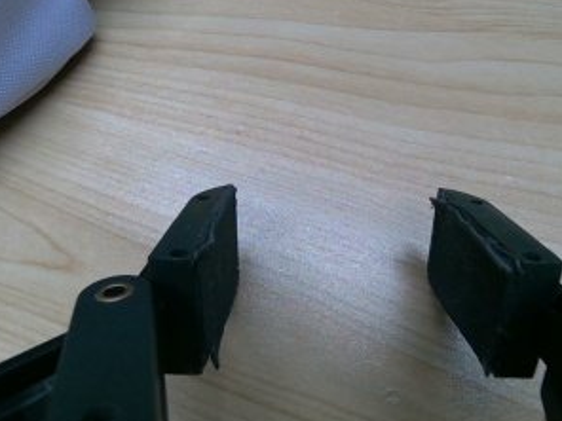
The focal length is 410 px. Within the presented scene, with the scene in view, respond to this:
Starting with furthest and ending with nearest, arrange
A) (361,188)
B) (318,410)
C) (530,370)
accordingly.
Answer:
(361,188), (318,410), (530,370)

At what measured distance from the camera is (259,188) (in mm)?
121

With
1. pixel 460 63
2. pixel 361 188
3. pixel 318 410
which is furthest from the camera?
pixel 460 63

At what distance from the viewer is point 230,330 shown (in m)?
0.102

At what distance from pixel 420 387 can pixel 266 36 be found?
12.6 centimetres

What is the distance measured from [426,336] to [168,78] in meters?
0.115

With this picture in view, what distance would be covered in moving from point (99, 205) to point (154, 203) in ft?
0.052

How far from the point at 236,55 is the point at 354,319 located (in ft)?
0.329

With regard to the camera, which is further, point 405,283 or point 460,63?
point 460,63

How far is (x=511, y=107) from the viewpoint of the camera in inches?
5.22

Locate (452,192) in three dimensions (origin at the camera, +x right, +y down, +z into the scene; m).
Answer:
(0.038, -0.004, 0.088)

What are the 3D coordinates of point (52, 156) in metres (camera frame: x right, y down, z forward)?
(-0.070, -0.017, 0.130)

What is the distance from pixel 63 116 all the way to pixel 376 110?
0.336 feet

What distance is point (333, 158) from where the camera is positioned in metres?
0.125

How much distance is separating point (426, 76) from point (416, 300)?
0.262 ft

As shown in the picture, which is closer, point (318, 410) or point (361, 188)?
point (318, 410)

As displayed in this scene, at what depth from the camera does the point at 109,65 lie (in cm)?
14.8

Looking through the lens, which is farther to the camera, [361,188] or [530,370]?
[361,188]

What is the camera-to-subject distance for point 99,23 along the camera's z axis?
15.9cm

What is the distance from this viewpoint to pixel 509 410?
90 mm

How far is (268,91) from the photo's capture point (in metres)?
0.139

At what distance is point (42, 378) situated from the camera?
6.5cm

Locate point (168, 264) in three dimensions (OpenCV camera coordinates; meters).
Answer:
(-0.018, 0.009, 0.067)
